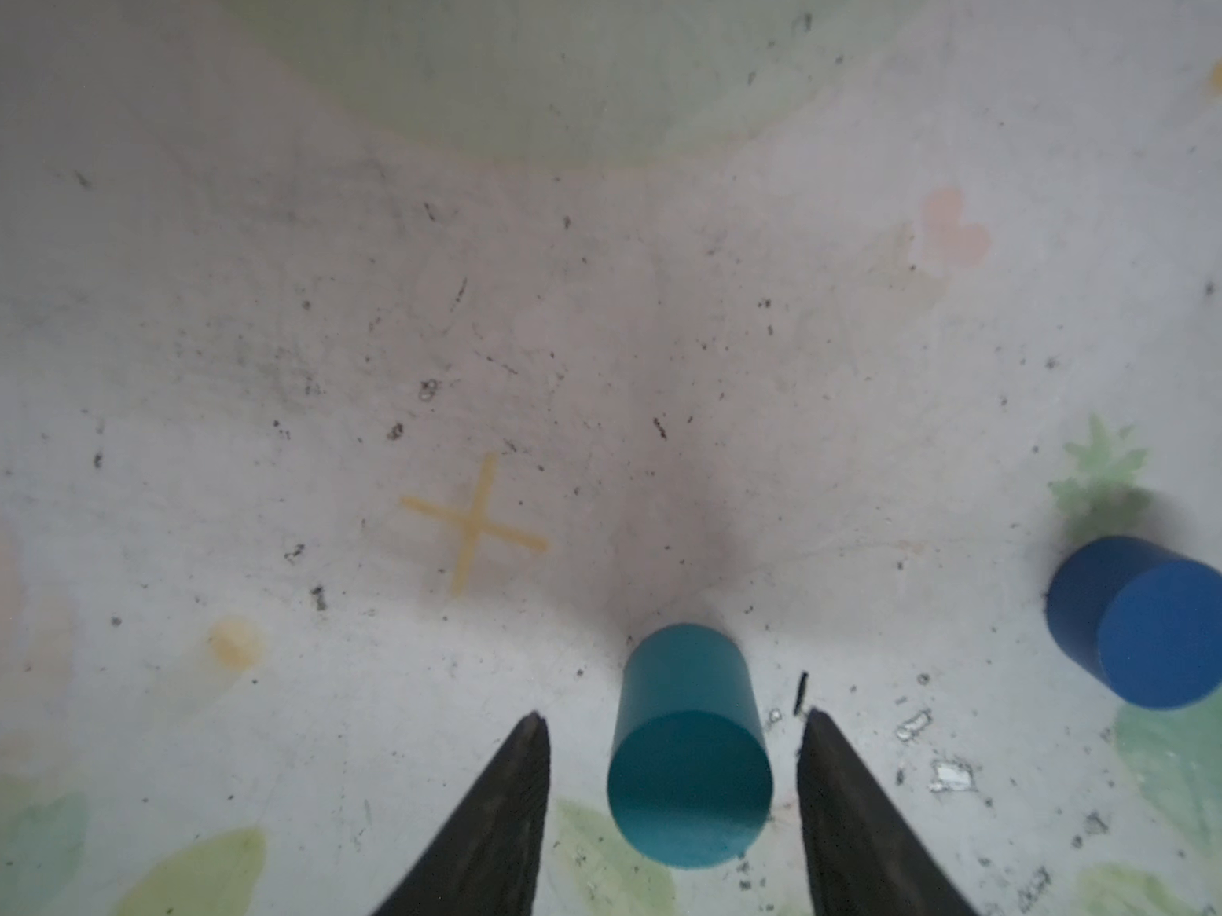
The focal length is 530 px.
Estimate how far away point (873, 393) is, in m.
0.115
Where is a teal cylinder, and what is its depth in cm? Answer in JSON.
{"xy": [688, 776], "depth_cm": 9.4}
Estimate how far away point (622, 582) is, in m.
0.121
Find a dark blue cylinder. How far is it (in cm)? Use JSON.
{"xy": [1143, 613], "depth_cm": 10.5}
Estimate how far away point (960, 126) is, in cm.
10.7
